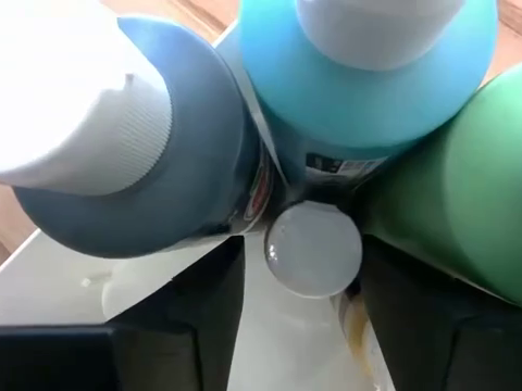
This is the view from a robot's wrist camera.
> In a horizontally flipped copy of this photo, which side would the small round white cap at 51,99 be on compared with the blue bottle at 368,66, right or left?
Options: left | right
right
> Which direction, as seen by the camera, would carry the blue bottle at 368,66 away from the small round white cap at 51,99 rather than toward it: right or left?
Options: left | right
right
